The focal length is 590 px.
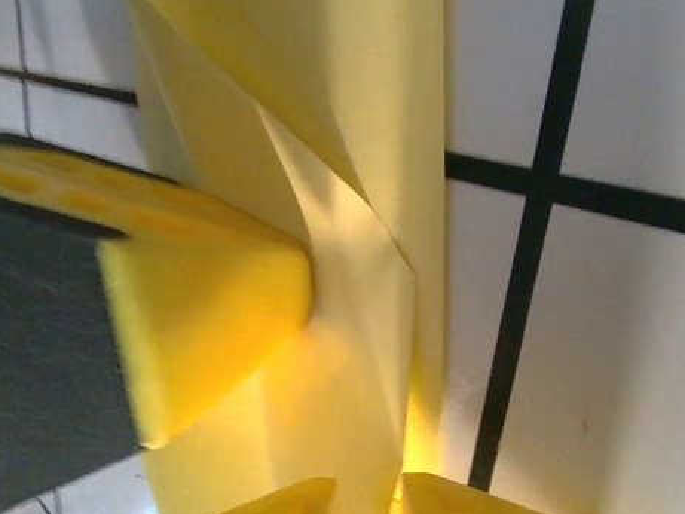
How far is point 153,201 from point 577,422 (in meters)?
0.08

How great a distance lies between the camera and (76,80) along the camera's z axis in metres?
0.18

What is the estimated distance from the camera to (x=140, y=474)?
0.19m

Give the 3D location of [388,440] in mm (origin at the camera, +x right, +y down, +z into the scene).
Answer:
(8, 33, 104)

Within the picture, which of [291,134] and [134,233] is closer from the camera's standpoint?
[134,233]

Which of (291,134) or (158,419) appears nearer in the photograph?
(158,419)

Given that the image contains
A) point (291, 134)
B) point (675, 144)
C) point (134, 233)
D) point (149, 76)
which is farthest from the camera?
point (149, 76)

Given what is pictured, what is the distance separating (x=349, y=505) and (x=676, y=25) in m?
0.10

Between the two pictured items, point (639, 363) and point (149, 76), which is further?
point (149, 76)

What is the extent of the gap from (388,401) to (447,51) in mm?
58

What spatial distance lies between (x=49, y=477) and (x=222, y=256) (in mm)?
45

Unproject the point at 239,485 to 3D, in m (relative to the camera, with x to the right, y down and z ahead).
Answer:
(-0.025, 0.056, 0.142)

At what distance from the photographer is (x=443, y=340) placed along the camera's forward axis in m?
0.09

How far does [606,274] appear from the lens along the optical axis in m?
0.07

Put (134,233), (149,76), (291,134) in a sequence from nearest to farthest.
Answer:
(134,233) < (291,134) < (149,76)

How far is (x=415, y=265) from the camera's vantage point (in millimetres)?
95

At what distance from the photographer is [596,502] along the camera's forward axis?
78mm

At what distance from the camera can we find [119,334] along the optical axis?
86 mm

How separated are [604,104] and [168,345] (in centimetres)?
6.8

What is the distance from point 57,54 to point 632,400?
188 millimetres

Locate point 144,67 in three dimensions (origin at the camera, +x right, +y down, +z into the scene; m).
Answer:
(-0.049, -0.047, 0.148)

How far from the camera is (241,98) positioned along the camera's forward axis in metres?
0.12

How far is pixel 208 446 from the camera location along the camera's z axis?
15.1cm
